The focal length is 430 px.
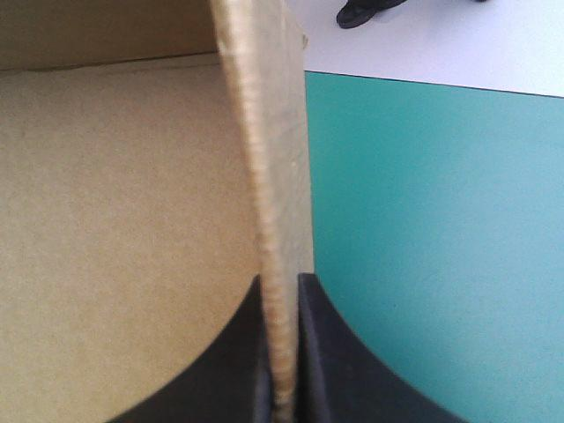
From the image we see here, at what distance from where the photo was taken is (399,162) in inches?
18.52

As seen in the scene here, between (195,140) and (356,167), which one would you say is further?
(356,167)

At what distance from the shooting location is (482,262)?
392 millimetres

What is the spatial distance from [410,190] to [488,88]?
0.475 ft

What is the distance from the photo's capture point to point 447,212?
425 millimetres

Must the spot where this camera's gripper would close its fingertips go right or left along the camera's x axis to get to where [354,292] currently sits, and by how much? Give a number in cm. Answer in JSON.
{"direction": "right", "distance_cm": 7.0}

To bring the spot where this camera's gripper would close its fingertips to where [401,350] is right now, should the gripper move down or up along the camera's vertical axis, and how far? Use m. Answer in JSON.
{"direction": "down", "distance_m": 0.107}

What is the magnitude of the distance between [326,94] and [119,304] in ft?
1.33

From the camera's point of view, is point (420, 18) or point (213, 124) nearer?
point (213, 124)

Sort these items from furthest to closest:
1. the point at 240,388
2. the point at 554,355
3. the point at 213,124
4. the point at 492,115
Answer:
the point at 492,115
the point at 554,355
the point at 213,124
the point at 240,388

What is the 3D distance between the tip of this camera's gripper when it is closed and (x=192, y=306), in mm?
102

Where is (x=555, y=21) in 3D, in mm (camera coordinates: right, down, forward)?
(300, -185, 479)

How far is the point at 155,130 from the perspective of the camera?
0.685ft

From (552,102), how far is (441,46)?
0.465ft

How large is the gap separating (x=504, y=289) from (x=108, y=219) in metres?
0.33

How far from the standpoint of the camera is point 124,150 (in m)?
0.21

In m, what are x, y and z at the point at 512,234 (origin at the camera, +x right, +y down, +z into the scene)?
(0.208, 0.039, 0.394)

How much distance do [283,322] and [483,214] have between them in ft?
1.23

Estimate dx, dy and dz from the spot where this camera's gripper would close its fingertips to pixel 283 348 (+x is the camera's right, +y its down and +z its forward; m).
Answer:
(-0.001, -0.001, -0.035)

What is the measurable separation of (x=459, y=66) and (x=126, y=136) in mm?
416

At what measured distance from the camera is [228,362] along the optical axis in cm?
7.6

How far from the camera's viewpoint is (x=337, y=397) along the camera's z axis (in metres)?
0.07

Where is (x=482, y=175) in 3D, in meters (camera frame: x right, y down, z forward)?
(0.197, -0.015, 0.430)

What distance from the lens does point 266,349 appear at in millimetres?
82

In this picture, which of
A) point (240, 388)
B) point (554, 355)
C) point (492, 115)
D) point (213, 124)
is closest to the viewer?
point (240, 388)

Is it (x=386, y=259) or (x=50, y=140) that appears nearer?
(x=50, y=140)

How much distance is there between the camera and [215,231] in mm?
206
